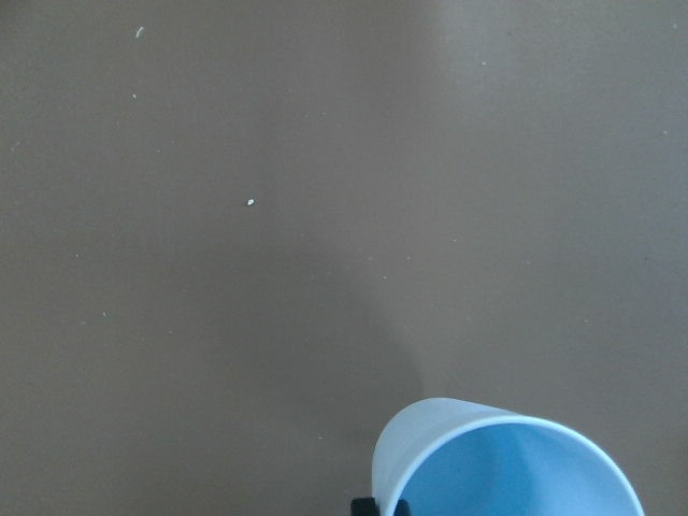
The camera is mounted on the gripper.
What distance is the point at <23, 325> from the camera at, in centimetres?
Approx. 25.6 cm.
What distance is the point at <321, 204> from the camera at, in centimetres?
Approx. 27.0 cm.
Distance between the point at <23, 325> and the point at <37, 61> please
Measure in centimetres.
Approx. 14.3 cm.
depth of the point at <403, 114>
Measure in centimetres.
Approx. 27.8 cm.
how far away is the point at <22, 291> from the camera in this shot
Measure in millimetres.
Approx. 258 mm.
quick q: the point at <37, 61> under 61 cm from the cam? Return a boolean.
True
